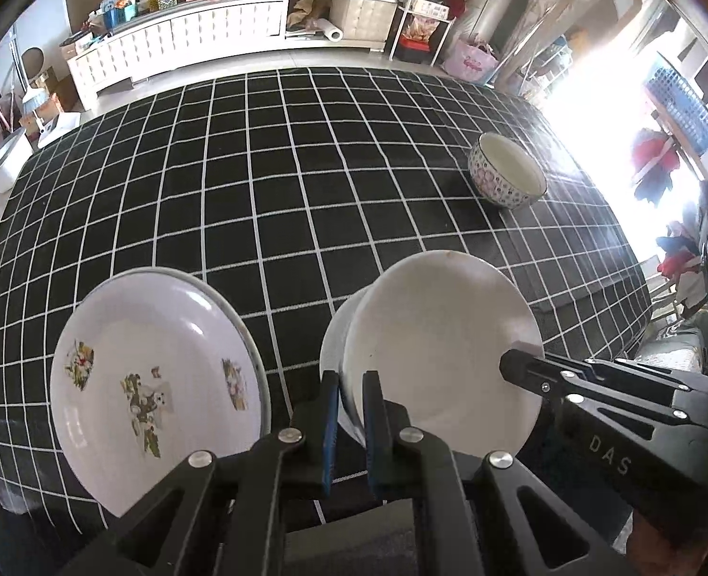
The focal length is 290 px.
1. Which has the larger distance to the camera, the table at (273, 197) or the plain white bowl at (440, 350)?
the table
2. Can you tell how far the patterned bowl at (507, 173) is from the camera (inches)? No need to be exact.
12 inches
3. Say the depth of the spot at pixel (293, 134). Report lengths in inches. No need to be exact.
13 inches
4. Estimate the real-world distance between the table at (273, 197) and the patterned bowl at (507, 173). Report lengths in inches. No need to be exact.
11 inches
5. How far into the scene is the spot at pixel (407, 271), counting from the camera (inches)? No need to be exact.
5 inches
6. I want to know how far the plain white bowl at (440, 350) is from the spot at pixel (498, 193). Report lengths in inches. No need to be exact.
9 inches
